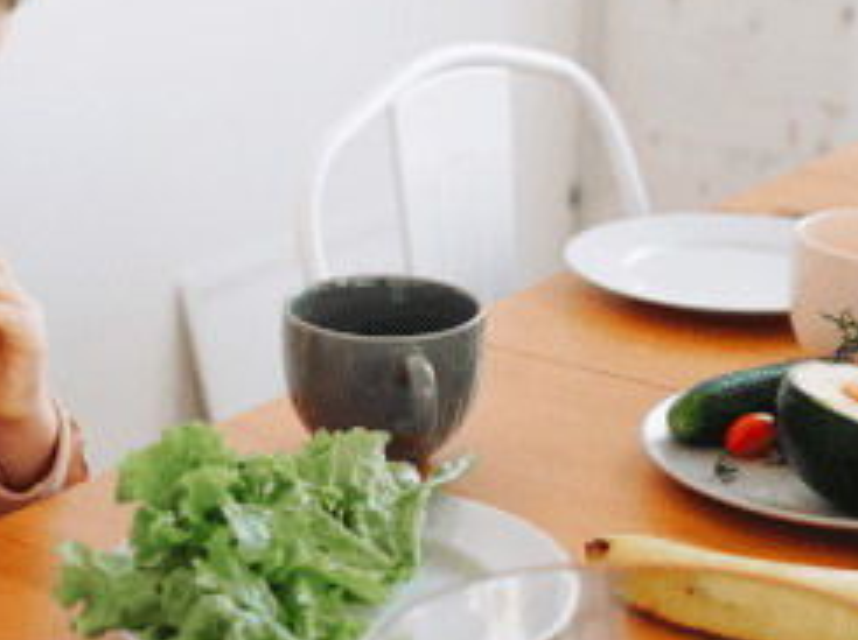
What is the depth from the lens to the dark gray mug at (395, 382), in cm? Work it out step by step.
Opposite edges: (283, 371), (481, 371)
Actual span across the line of sight ~ 10.7 cm
Span in the image = 481 - 283 = 198 px
Focal length ~ 1650 px
Distance = focal length * actual span / span in the image = 1650 * 10.7 / 198 = 89.2 cm
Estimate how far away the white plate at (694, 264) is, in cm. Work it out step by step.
Opposite edges: (563, 257), (794, 265)
Actual span across the line of sight ~ 18.1 cm
Span in the image = sqrt((794 - 563)**2 + (265 - 257)**2) = 231 px
Distance = focal length * actual span / span in the image = 1650 * 18.1 / 231 = 129.3 cm
